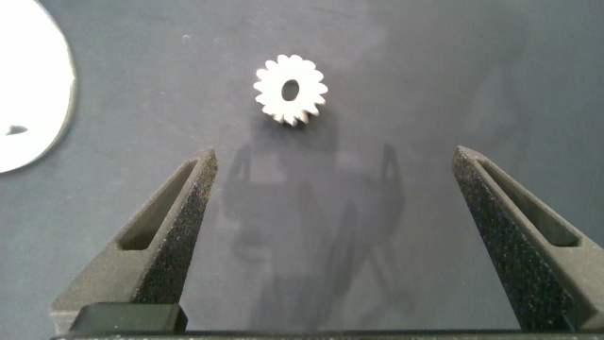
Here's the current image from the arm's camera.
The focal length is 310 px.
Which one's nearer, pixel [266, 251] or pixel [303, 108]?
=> pixel [303, 108]
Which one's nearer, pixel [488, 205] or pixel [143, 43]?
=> pixel [488, 205]
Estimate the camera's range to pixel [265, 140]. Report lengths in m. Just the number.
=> 0.222
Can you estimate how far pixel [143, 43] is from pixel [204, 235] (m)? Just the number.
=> 0.143
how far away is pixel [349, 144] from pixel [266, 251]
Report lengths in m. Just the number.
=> 0.103
